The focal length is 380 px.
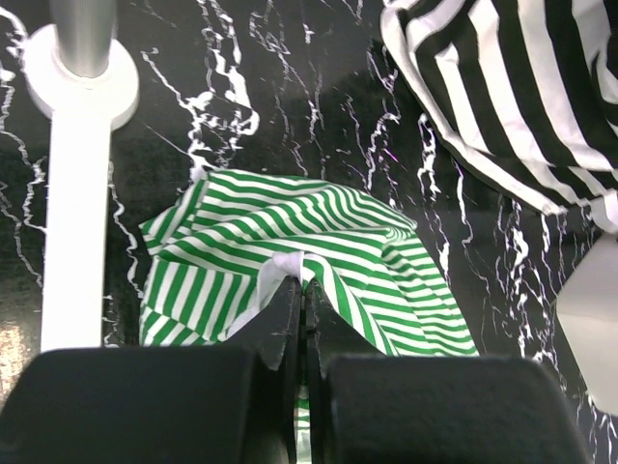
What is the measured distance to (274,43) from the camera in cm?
29.9

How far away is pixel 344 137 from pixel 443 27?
0.128 meters

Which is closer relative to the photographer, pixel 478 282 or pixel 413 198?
pixel 413 198

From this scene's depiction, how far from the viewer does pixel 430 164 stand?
1.226ft

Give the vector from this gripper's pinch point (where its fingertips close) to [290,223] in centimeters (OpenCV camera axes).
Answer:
(-1.2, -2.7, 10.3)

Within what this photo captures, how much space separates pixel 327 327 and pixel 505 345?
1.318 ft

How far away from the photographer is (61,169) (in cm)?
21.2

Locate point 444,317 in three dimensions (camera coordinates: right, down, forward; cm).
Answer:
(11.2, 6.8, 31.4)

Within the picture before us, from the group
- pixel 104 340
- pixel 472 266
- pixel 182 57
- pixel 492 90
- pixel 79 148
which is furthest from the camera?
pixel 472 266

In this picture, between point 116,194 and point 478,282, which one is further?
point 478,282

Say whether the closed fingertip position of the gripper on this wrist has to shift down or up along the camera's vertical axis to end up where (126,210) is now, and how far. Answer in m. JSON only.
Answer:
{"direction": "up", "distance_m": 0.036}

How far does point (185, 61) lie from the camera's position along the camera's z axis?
266mm

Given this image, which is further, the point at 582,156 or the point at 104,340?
the point at 582,156

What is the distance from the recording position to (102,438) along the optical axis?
2.9cm

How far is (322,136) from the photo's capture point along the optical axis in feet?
1.039

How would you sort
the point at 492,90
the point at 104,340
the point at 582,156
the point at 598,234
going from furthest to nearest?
the point at 598,234
the point at 492,90
the point at 582,156
the point at 104,340

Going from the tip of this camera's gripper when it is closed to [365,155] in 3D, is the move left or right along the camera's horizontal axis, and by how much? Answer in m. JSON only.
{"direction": "right", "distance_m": 0.051}

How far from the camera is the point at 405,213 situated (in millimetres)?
356

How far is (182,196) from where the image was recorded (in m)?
0.258

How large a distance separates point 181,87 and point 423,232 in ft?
0.811

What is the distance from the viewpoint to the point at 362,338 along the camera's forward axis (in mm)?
86

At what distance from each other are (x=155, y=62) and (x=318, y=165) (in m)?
0.140

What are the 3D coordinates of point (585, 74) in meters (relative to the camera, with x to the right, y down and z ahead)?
(0.228, -0.133, 0.309)

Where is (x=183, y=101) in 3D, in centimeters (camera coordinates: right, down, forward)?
(-8.9, -9.4, 26.5)

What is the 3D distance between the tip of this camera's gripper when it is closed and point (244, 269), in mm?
91

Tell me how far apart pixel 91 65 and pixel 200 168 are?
0.309ft
